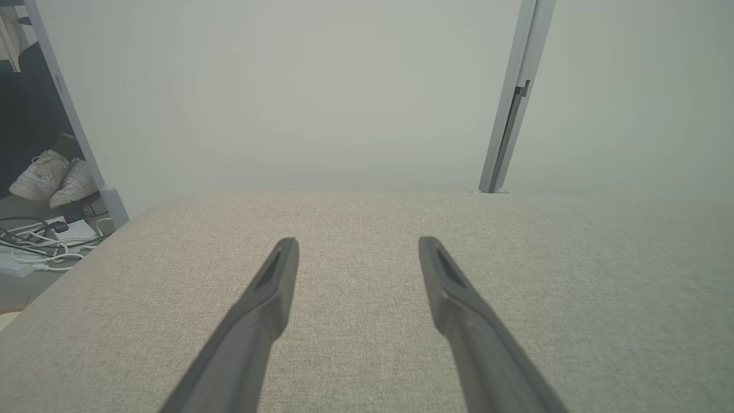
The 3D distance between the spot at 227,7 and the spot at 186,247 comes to 517 mm.
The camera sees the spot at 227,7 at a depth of 603 mm.
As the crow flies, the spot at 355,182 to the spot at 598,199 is 506 mm.
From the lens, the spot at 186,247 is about 340 mm away.
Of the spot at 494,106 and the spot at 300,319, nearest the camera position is the spot at 300,319.
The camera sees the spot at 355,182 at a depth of 782 mm.
